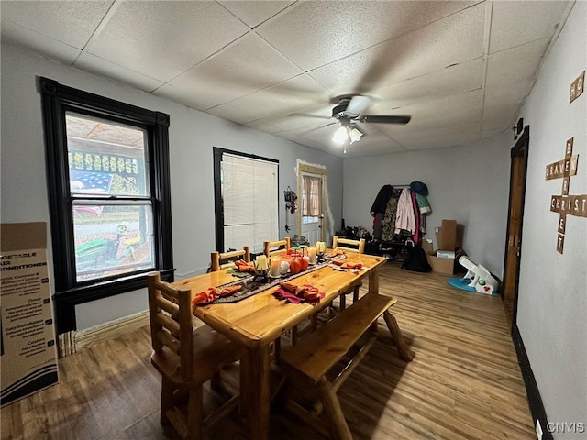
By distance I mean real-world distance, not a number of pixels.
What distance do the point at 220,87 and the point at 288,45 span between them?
91 cm

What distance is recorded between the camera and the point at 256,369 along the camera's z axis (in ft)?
3.72

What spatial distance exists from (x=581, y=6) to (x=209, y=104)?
2.78m

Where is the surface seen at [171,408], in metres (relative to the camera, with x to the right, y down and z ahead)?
(-0.73, 1.14, 1.41)

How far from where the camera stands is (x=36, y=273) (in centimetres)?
171

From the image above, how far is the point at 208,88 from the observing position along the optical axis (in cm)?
224

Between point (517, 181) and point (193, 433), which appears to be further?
point (517, 181)

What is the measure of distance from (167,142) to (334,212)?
152 inches

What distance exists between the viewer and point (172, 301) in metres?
1.33

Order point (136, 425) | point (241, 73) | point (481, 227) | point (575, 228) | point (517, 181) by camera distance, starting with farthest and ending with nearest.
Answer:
point (481, 227) > point (517, 181) > point (241, 73) > point (136, 425) > point (575, 228)

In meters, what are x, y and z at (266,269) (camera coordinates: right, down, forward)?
(-0.20, 0.37, 1.72)

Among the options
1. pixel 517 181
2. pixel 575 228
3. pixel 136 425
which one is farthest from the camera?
pixel 517 181

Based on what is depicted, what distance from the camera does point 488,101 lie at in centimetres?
246

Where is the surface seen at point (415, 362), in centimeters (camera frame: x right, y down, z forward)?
(102, 120, 196)

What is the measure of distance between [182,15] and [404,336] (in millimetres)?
3091

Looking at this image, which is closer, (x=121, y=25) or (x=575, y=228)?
(x=575, y=228)

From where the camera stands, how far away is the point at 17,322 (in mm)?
1628

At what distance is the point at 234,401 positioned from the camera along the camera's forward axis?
4.87 feet

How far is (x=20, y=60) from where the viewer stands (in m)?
1.69

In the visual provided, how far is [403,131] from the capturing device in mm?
3510

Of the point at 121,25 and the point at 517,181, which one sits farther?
the point at 517,181

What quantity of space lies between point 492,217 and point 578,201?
3627 mm

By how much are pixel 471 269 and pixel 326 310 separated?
8.23ft
